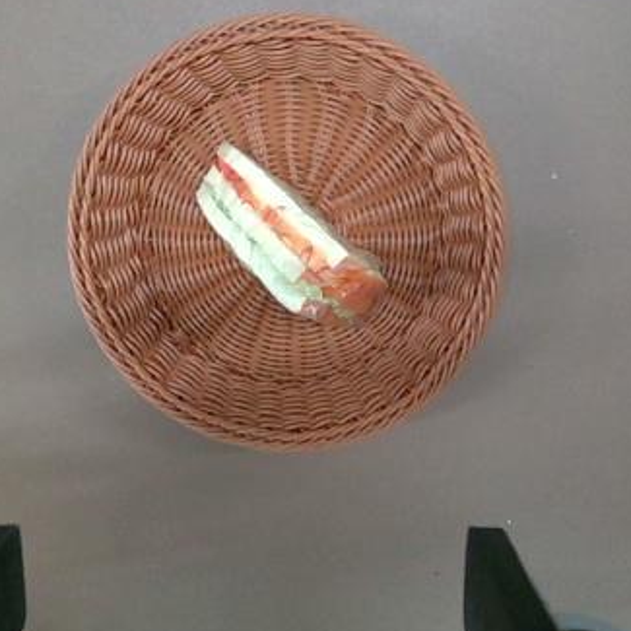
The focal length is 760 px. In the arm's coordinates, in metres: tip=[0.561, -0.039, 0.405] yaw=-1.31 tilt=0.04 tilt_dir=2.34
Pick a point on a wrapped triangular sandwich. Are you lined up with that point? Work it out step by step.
Wrapped triangular sandwich: at (286, 233)
Spot straight below the gripper: (297, 301)
Error right in the picture ≈ -0.008 m
Error up in the picture ≈ 0.036 m
Picture right, in the arm's axes = (cos(yaw), sin(yaw)) = (cos(-1.31), sin(-1.31)) = (0.258, -0.966)
Picture up, in the arm's axes = (-sin(yaw), cos(yaw)) = (0.966, 0.258)
Move = error right · picture right + error up · picture up = -0.008 · (0.258, -0.966) + 0.036 · (0.966, 0.258) = (0.033, 0.017) m
Goal = tip + move = (0.561, -0.039) + (0.033, 0.017) = (0.594, -0.022) m
Distance to move = √(0.033² + 0.017²) = 0.037 m
Lined up (within 0.02 m)? 0.037 ≥ 0.02, so no
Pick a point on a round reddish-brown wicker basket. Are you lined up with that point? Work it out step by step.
Round reddish-brown wicker basket: at (129, 309)
Spot straight below the gripper: (297, 301)
Error right in the picture ≈ -0.126 m
Error up in the picture ≈ -0.024 m
Picture right, in the arm's axes = (cos(yaw), sin(yaw)) = (cos(-1.31), sin(-1.31)) = (0.258, -0.966)
Picture up, in the arm's axes = (-sin(yaw), cos(yaw)) = (0.966, 0.258)
Move = error right · picture right + error up · picture up = -0.126 · (0.258, -0.966) + (-0.024) · (0.966, 0.258) = (-0.056, 0.116) m
Goal = tip + move = (0.561, -0.039) + (-0.056, 0.116) = (0.505, 0.077) m
Distance to move = √((-0.056)² + 0.116²) = 0.129 m
Lined up (within 0.02 m)? 0.129 ≥ 0.02, so no
